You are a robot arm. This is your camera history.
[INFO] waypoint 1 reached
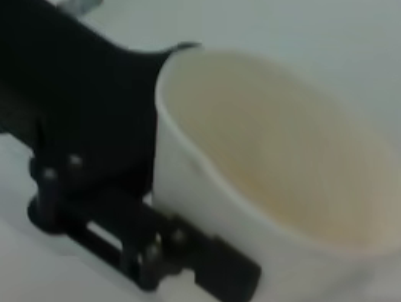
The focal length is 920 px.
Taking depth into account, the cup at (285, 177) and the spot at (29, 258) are 165 mm apart.
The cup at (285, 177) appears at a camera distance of 329 mm.
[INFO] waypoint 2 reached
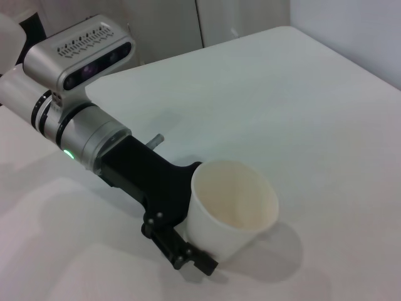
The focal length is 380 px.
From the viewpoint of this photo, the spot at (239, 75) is 686 mm away.
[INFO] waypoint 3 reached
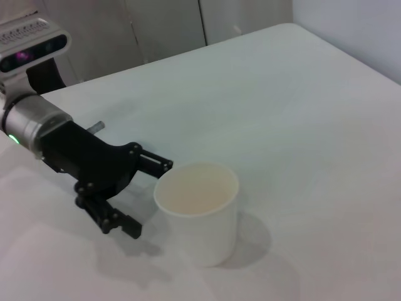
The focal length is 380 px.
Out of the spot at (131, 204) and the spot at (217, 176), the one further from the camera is the spot at (131, 204).
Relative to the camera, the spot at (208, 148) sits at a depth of 529 mm.
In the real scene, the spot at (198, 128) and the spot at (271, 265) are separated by 261 mm, point to point.
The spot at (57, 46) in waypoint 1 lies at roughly 336 mm from the camera.
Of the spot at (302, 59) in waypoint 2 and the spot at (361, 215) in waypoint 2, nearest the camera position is the spot at (361, 215) in waypoint 2.
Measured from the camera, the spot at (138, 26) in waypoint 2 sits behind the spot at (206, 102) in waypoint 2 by 962 mm.
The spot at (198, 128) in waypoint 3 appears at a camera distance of 573 mm.
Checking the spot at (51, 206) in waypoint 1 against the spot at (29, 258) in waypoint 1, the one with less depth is the spot at (51, 206) in waypoint 1.
